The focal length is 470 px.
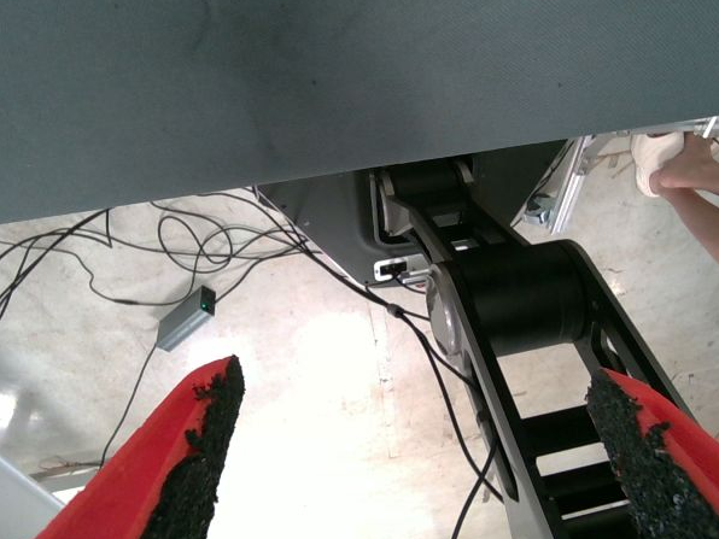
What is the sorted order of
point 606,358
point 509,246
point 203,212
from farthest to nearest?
point 203,212 → point 509,246 → point 606,358

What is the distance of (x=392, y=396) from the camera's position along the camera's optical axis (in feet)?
6.131

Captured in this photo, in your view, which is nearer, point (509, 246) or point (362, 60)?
point (362, 60)

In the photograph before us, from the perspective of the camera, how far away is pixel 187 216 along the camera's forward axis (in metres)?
1.204

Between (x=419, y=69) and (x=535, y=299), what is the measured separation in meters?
0.368

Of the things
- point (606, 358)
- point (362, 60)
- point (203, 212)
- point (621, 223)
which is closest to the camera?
point (362, 60)

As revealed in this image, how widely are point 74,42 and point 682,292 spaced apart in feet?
7.199

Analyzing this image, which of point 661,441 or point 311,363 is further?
point 311,363

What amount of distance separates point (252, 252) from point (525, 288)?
3.100 feet

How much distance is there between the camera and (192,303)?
134.4 centimetres

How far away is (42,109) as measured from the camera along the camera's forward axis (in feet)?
0.548

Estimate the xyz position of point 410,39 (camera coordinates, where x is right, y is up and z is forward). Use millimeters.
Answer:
(19, 87, 175)

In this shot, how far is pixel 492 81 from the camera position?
7.54 inches

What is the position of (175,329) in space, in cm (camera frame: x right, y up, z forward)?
(-52.4, -17.2, 135.0)

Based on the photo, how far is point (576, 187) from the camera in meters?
1.231

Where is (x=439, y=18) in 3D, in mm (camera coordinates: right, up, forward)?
(30, 93, 172)

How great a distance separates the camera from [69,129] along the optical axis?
0.567 feet

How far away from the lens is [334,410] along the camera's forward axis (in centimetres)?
186.6

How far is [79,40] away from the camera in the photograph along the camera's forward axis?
0.511ft

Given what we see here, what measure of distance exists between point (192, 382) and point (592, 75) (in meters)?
0.203

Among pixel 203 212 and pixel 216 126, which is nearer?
pixel 216 126

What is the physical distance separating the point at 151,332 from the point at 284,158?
4.584ft

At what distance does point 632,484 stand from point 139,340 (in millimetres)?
1560
